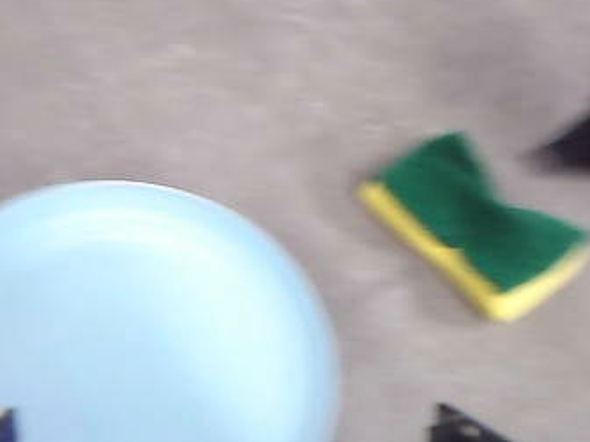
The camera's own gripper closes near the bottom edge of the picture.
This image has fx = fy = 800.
### how much to nudge the hand left or right for the sponge seen at (476, 221)
(in mm)
right: 137

### How far in the gripper's pointing direction does the sponge seen at (476, 221) lie beyond the fingertips in mm? Digits only.
302

